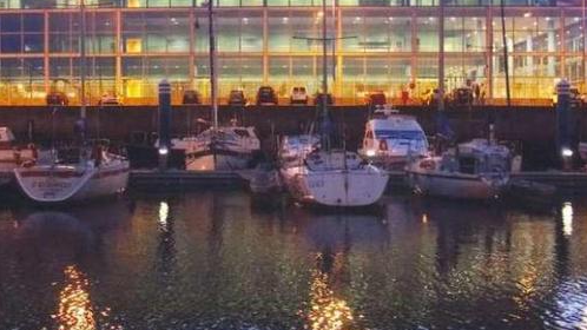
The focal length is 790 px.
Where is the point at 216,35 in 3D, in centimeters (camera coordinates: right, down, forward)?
(-637, -1066, 6467)

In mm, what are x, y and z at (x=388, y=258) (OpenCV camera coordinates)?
(2250, 2243, 19299)

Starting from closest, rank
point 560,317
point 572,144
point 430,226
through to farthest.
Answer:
point 560,317, point 430,226, point 572,144

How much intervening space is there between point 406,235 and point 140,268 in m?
8.53

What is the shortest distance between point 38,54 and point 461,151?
136 ft

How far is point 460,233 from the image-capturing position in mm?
23545

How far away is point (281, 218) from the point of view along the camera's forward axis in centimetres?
2626

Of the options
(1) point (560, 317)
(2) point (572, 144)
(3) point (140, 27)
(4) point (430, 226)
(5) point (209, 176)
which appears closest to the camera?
(1) point (560, 317)

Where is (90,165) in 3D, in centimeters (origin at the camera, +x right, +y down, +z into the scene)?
(-766, 3, 2919)

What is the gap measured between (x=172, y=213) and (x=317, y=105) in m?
17.9

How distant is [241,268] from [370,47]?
5021 cm

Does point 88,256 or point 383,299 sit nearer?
point 383,299

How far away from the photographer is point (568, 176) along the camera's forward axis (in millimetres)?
37218

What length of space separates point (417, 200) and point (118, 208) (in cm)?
1171

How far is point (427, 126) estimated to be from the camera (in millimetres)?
47281

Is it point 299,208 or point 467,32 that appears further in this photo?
point 467,32

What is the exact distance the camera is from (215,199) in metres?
32.1

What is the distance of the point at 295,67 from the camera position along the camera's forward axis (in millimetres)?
65013

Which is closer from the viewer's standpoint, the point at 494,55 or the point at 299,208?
the point at 299,208

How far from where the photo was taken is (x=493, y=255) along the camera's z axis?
795 inches

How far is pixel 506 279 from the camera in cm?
1717

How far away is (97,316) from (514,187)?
22459 millimetres

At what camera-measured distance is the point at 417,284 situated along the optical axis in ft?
53.7
